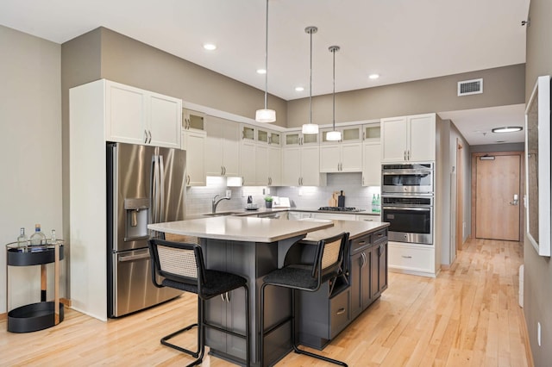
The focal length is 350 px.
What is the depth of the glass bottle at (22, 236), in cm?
343.6
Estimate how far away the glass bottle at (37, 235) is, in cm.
348.7
